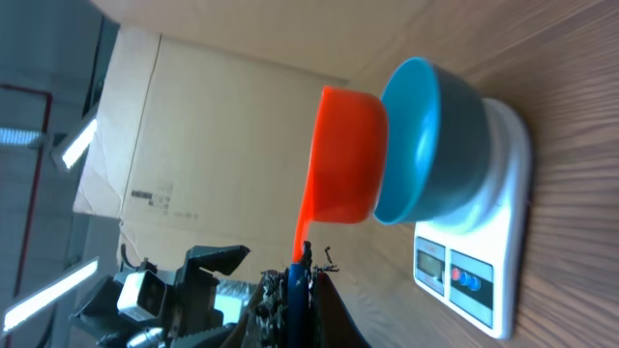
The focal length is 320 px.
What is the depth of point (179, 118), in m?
1.08
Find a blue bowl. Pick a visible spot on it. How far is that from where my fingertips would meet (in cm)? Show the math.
Where the fingertips would meet: pixel (306, 288), depth ≈ 9.5 cm
Blue bowl: pixel (439, 134), depth ≈ 23.6 cm
Forward = object depth - fingertip depth = 23.6 - 9.5 = 14.1 cm
Right of the fingertips ≈ 10.0 cm
Down from the fingertips ≈ -6.3 cm
Distance = √(forward² + right² + down²) = √(14.1² + 10.0² + (-6.3)²) = 18.4 cm
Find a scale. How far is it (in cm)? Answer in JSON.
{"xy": [467, 242], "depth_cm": 30.6}
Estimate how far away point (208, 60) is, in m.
1.07
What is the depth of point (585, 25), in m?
0.25
